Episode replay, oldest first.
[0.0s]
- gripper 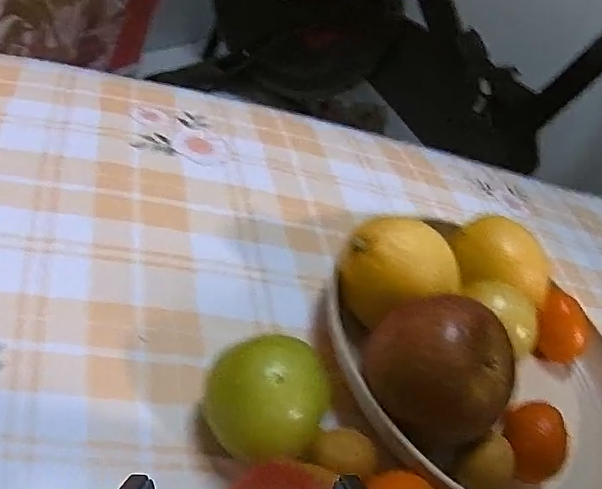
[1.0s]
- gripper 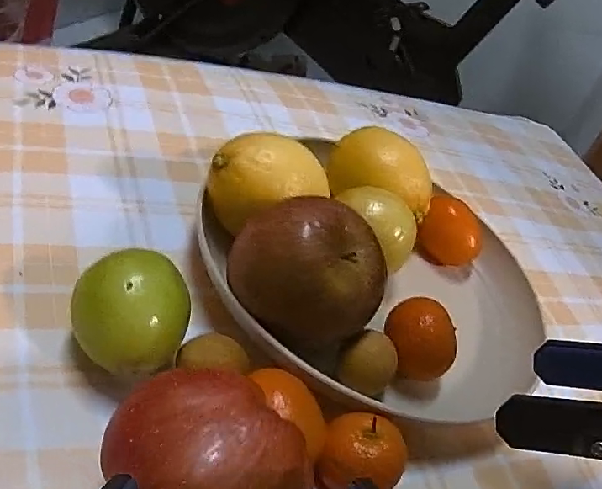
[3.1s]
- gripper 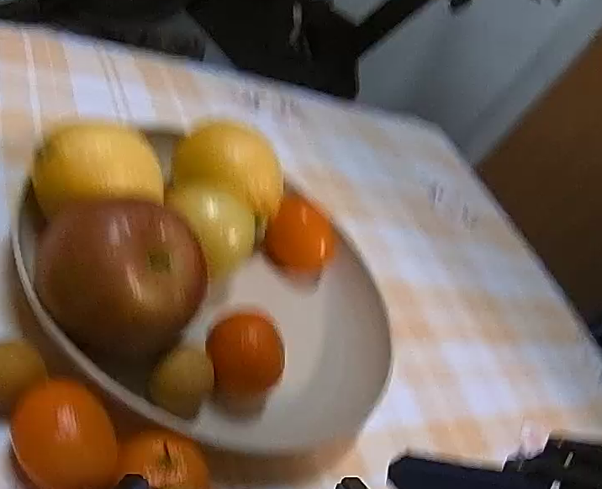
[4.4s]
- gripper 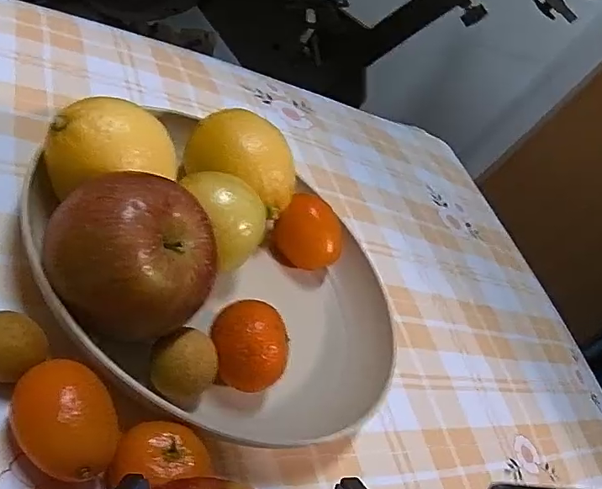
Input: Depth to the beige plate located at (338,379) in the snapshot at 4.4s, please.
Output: Roughly 30.1 centimetres.
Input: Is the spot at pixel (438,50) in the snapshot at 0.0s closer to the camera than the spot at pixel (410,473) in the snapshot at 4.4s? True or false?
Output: False.
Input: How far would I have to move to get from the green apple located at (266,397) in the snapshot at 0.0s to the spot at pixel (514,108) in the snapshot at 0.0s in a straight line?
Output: Roughly 111.4 centimetres.
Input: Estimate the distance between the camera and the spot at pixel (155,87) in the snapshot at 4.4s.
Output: Roughly 39.7 centimetres.
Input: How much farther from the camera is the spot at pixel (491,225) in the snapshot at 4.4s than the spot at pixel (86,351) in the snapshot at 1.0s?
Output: 38.5 centimetres.
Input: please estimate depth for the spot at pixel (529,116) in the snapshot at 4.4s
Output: Roughly 136.8 centimetres.
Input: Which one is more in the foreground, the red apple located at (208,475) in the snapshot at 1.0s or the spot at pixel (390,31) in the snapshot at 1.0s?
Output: The red apple located at (208,475) in the snapshot at 1.0s.
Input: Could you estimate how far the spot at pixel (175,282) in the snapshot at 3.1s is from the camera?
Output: Roughly 22.0 centimetres.
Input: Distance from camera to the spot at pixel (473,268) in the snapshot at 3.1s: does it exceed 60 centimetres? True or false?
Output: False.
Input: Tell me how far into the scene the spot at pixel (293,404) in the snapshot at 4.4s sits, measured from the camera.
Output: Roughly 27.5 centimetres.
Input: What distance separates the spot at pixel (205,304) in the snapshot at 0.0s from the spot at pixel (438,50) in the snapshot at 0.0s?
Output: Roughly 108.9 centimetres.
